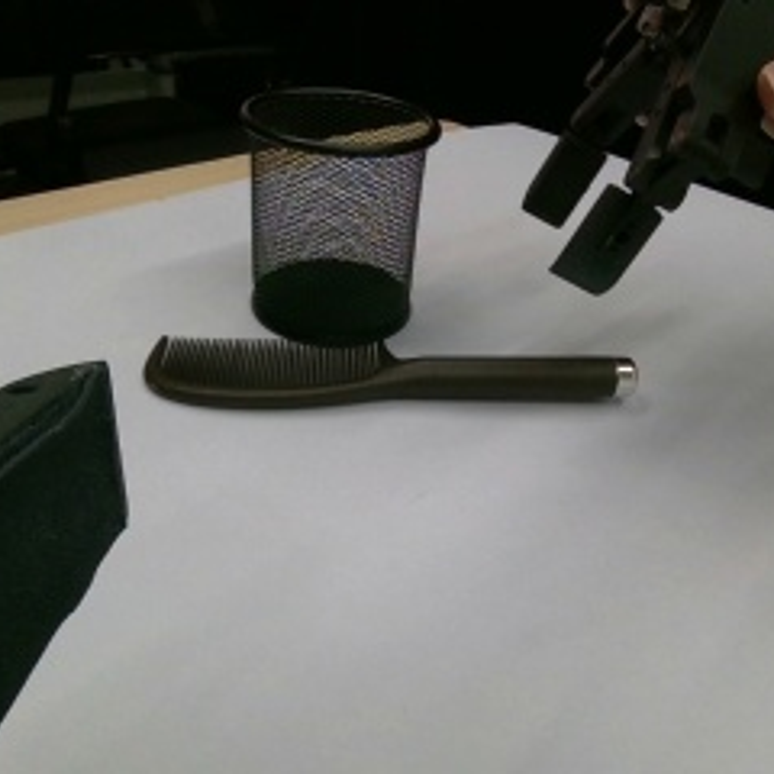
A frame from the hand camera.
Question: If the camera panned right, would the comb's distance from the centre of the view grow?
[A] no
[B] yes
Answer: B

Question: For a viewer looking at a mirror reflection of this photo, which item sits on the left-hand side, the comb or the cup?
[A] the comb
[B] the cup
Answer: B

